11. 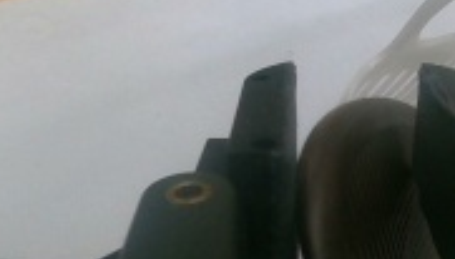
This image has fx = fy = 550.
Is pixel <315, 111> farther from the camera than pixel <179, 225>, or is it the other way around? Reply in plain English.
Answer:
Pixel <315, 111> is deeper.
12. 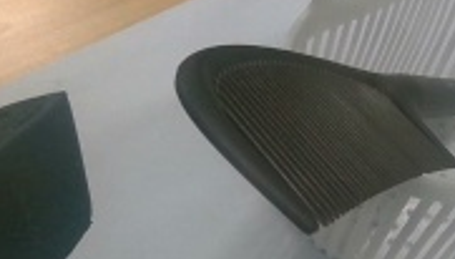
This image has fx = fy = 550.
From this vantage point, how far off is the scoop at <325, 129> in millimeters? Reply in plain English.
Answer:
Somewhere near 126 millimetres.
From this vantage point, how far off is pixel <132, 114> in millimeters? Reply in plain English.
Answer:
About 277 millimetres from the camera.
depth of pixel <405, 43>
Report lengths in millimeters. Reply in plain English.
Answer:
Looks like 239 millimetres.
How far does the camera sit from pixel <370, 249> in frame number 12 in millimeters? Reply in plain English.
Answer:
The depth is 203 millimetres.
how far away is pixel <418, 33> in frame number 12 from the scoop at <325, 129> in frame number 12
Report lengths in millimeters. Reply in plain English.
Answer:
Looks like 138 millimetres.
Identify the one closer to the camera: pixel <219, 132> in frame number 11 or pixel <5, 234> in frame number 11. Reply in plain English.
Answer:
That's pixel <5, 234> in frame number 11.
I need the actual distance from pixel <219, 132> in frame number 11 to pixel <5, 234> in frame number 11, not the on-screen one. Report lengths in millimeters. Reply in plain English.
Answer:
Close to 88 millimetres.
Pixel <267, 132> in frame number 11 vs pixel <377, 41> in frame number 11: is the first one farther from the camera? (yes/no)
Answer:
No
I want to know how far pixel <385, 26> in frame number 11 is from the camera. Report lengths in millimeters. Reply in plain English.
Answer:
The camera is 279 millimetres from pixel <385, 26> in frame number 11.
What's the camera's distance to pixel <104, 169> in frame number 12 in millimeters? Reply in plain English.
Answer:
Its depth is about 257 millimetres.
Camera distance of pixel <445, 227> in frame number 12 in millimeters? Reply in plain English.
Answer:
I'd say 174 millimetres.
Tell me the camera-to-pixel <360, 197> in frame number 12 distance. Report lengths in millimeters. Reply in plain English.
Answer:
That's 111 millimetres.
